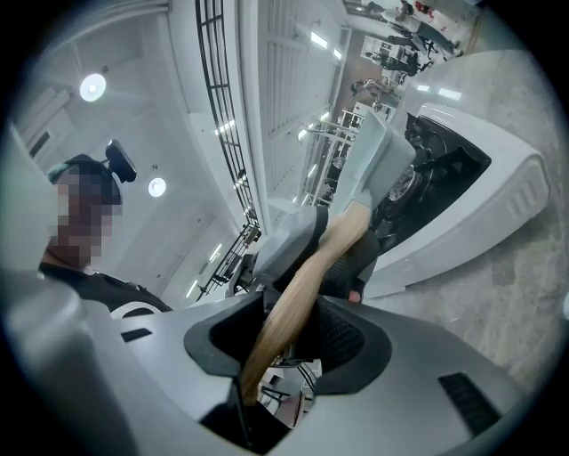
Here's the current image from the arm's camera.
Can you tell how far point (188, 128) is from the camera?
Approximately 2.62 m.
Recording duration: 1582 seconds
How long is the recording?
1582 seconds
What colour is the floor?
The floor is grey.
Tell me the distance from the viewpoint to point (226, 215).
About 5.60 m from the camera.
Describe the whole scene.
A wide, round view shows a large indoor space with ceiling lights and equipment in the background. A long tool is held in the middle, near a large pale object with a dark opening. A person in dark clothing is at the left.
Checking: how far is the handle at (297, 293) from point (303, 126)?
It comes to 4.63 m.
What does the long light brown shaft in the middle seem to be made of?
Wood
